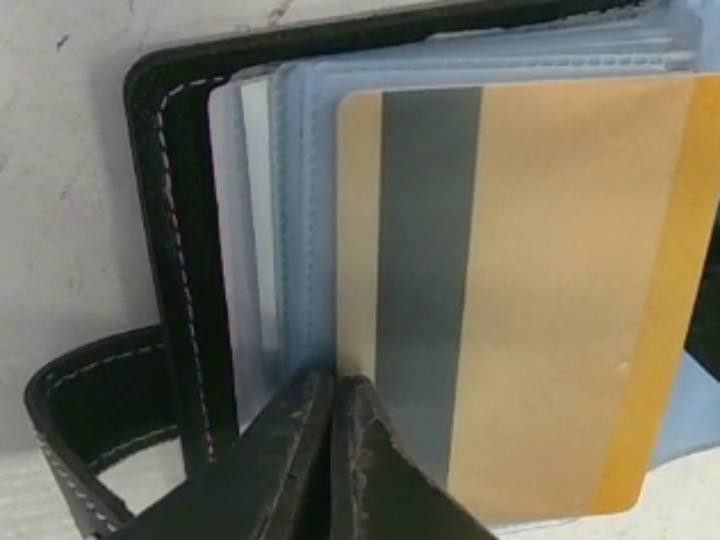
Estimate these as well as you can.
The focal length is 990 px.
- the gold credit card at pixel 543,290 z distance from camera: 5.6 in
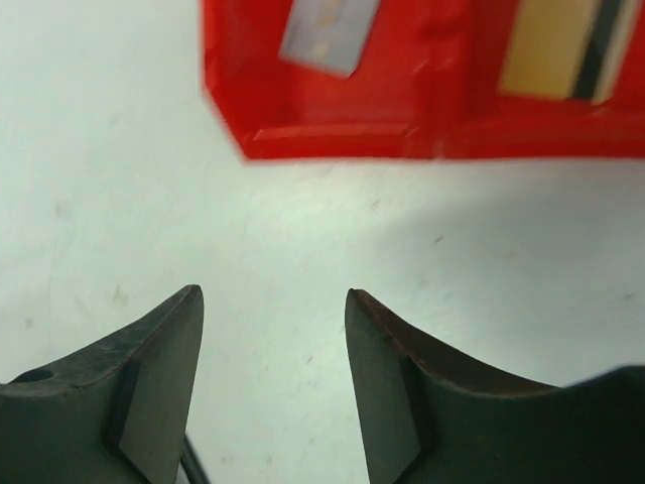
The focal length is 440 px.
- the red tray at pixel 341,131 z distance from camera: 10.0 in
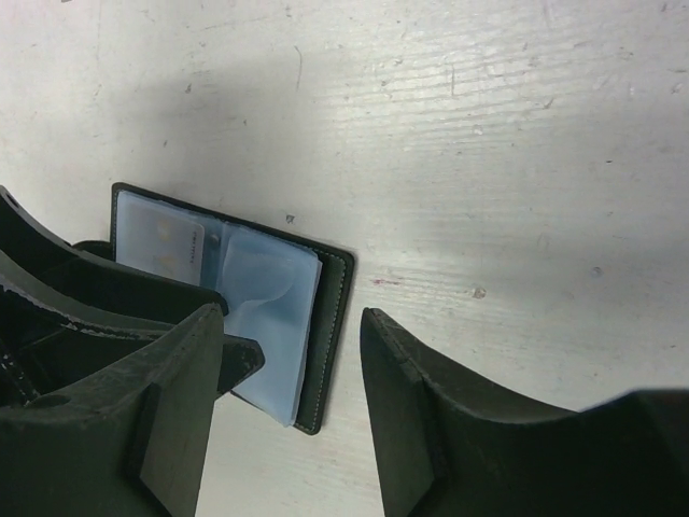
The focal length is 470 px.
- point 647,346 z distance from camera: 7.2 in
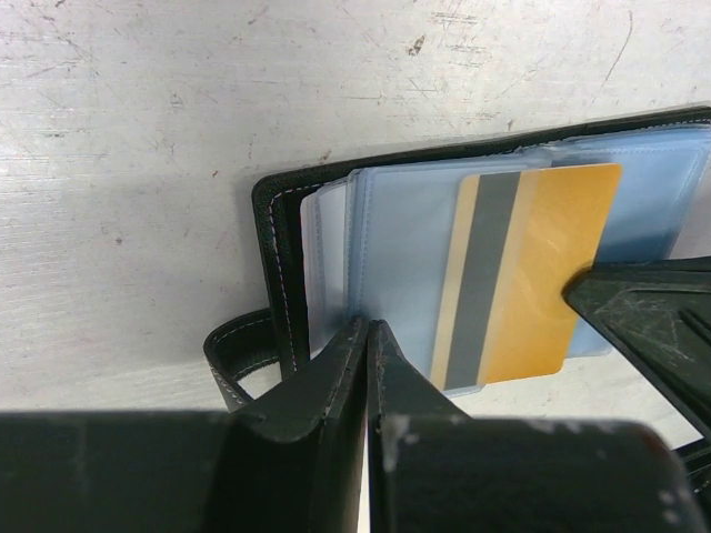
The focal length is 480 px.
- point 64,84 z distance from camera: 3.7 in
